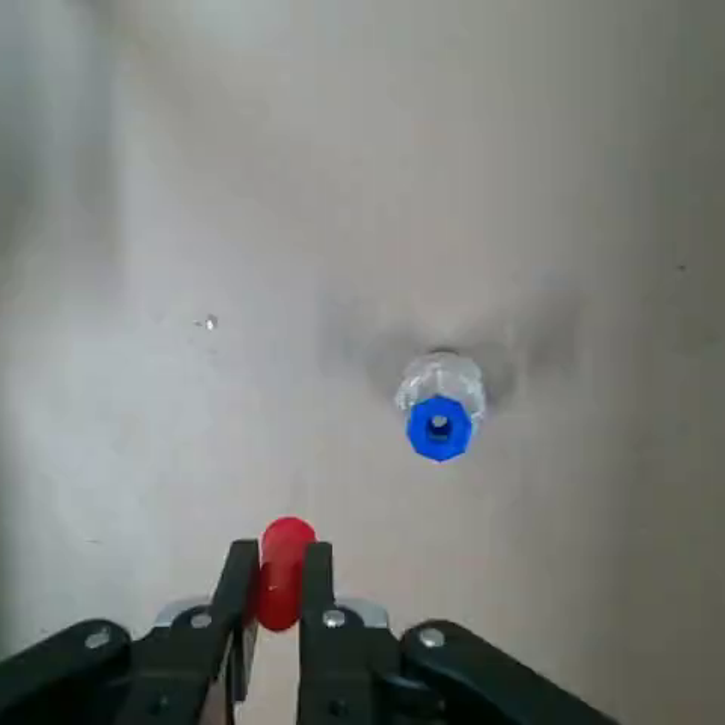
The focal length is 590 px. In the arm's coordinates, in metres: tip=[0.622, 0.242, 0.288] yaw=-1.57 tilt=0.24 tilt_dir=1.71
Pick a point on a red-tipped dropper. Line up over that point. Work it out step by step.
Red-tipped dropper: at (284, 580)
Spot straight below the gripper: (284, 569)
Offset right in the image: about 0.004 m
Offset up in the image: about 0.004 m
Image right, in the arm's axes = (cos(yaw), sin(yaw)) = (cos(-1.57), sin(-1.57)) = (0.001, -1.000)
Image up, in the arm's axes = (-sin(yaw), cos(yaw)) = (1.000, 0.001)
Move = offset right * image right + offset up * image up = 0.004 * (0.001, -1.000) + 0.004 * (1.000, 0.001) = (0.004, -0.004) m
New position = tip + move = (0.622, 0.242) + (0.004, -0.004) = (0.626, 0.238) m
Distance to move = sqrt(0.004^2 + (-0.004)^2) = 0.006 m
Lined up before the move (within 0.02 m)? 0.006 < 0.02, so yes
